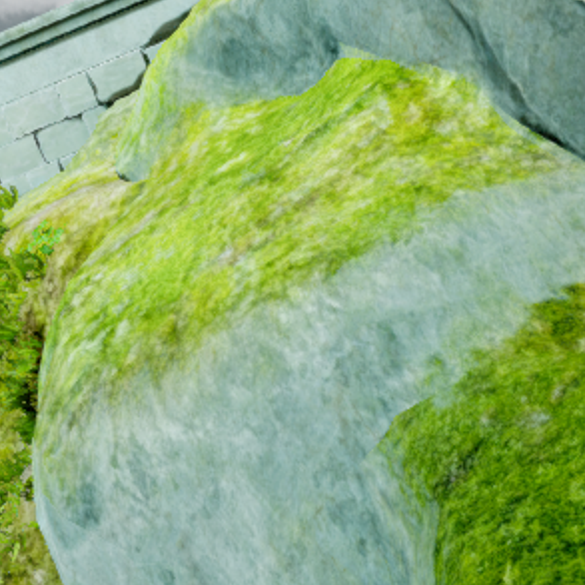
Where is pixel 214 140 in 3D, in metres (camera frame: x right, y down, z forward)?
(-0.66, -1.27, 5.63)

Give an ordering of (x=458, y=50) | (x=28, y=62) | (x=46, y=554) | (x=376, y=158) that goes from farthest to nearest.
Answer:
(x=28, y=62)
(x=46, y=554)
(x=458, y=50)
(x=376, y=158)

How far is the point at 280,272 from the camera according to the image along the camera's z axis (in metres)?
3.21

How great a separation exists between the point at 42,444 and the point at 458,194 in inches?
105

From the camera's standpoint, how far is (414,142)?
11.9 feet

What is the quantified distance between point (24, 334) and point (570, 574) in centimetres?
496

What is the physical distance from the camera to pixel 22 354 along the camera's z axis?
212 inches

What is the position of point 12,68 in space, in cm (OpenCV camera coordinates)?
(-375, -296, 904)

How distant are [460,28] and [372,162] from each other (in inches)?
38.2

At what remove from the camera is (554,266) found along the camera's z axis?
3061 mm

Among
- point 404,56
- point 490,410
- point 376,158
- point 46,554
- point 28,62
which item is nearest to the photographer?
point 490,410

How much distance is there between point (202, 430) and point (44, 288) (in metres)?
3.27

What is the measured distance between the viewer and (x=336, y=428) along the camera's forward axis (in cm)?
297

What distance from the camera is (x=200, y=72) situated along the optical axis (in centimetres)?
627

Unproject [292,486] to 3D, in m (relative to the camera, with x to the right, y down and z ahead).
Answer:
(0.00, 0.94, 3.02)

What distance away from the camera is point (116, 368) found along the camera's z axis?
350 centimetres

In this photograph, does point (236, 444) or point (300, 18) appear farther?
point (300, 18)

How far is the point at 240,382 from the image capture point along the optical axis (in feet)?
9.95

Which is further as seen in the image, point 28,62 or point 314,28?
point 28,62

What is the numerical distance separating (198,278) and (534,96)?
2.00 metres

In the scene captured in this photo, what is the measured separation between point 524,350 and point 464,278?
427 mm

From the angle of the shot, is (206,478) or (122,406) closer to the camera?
(206,478)

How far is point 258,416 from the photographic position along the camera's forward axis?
3.01 meters
